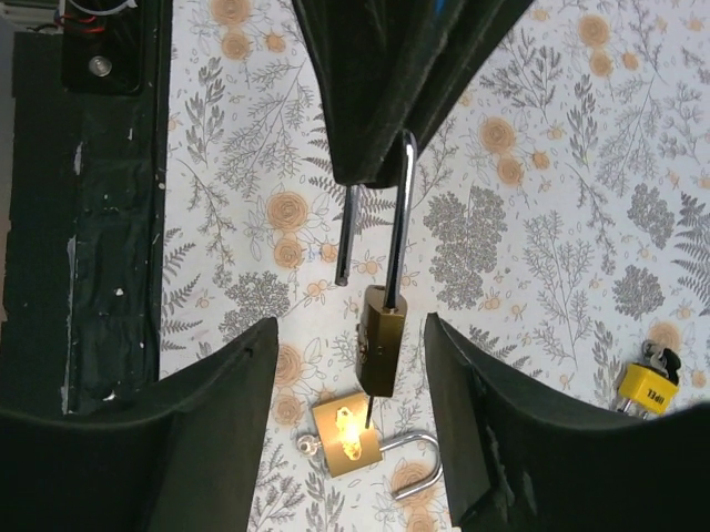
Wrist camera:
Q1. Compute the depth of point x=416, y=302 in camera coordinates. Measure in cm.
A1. approximately 43 cm

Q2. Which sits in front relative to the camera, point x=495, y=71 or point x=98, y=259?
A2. point x=98, y=259

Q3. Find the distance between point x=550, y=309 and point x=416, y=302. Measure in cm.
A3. approximately 15 cm

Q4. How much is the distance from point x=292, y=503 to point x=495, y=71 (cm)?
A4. approximately 48 cm

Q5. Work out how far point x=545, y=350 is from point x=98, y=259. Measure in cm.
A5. approximately 44 cm

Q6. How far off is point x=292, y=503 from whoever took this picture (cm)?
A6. approximately 40 cm

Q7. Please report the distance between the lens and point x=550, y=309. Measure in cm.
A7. approximately 45 cm

